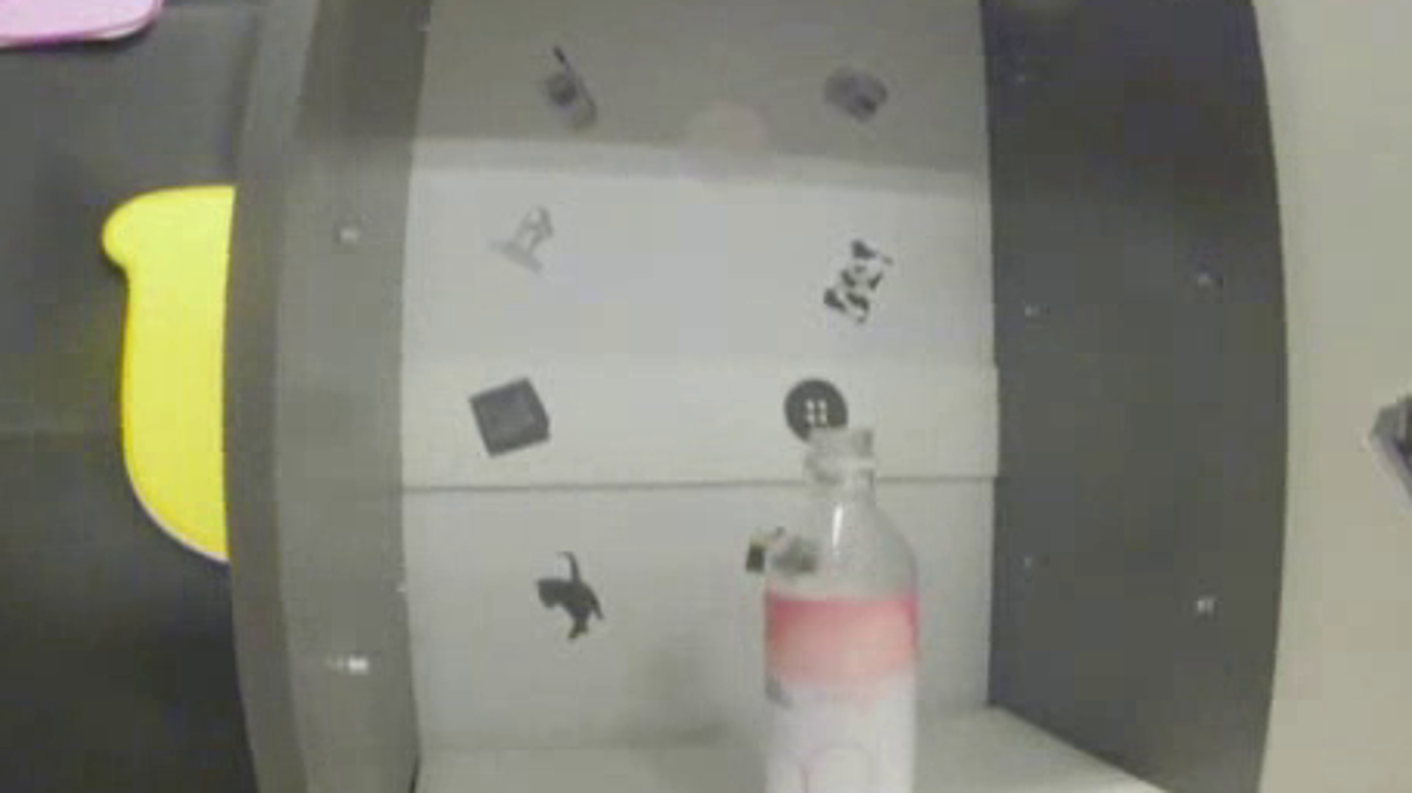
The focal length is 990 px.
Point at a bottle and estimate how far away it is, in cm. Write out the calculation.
Pixel: (834, 577)
Edge pixels: (767, 654), (919, 652)
Apparent size = √((919 − 767)² + (654 − 652)²) = 152 px
Physical size ≈ 5.9 cm
Distance from the camera = focal length × physical size ÷ apparent size = 990 × 5.9 ÷ 152 = 38.4 cm
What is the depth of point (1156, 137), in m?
0.454
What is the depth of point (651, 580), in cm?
56.2
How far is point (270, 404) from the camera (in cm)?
22.2
